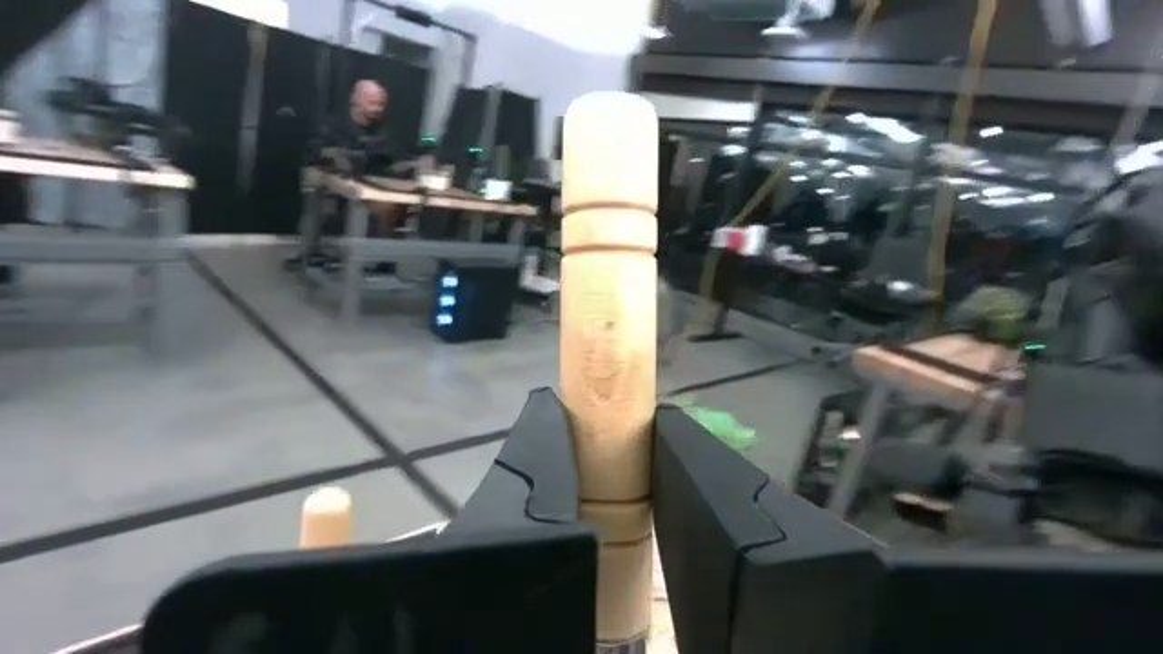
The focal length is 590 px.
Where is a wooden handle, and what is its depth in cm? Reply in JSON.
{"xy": [609, 273], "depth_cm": 9.5}
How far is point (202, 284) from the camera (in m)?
3.62
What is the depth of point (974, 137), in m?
4.22
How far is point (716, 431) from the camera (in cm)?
54.0
